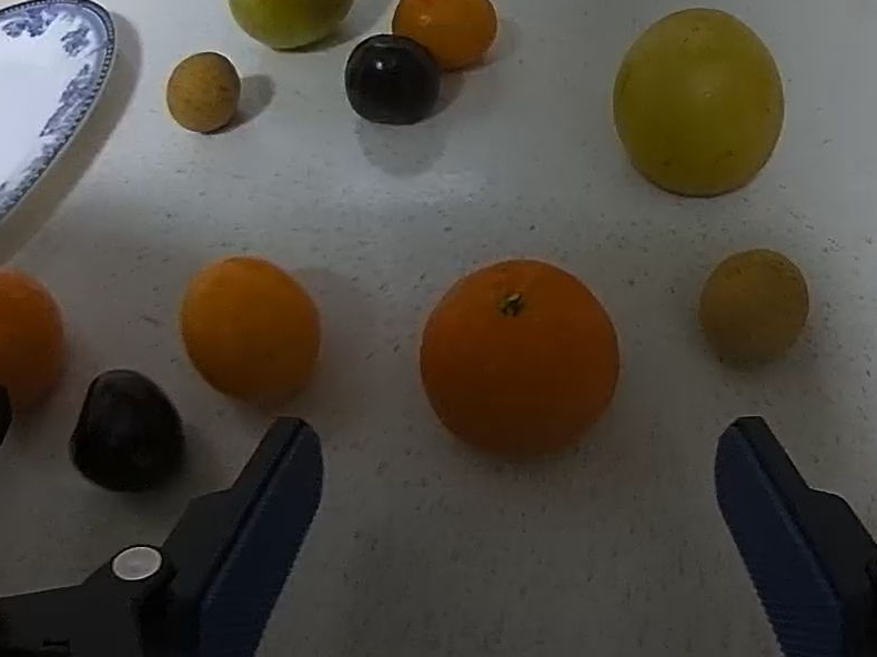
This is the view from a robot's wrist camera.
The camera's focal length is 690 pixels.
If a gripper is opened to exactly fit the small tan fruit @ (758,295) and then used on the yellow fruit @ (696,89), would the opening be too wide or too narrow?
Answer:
Too narrow
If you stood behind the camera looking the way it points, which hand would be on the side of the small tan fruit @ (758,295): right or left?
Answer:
Right
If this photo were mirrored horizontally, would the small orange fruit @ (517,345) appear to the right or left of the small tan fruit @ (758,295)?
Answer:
Right
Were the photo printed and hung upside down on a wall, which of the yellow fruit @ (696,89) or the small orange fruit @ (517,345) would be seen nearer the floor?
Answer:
The yellow fruit
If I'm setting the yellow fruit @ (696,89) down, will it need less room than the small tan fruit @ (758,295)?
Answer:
No
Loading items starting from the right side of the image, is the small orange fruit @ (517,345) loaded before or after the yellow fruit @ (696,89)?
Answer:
After
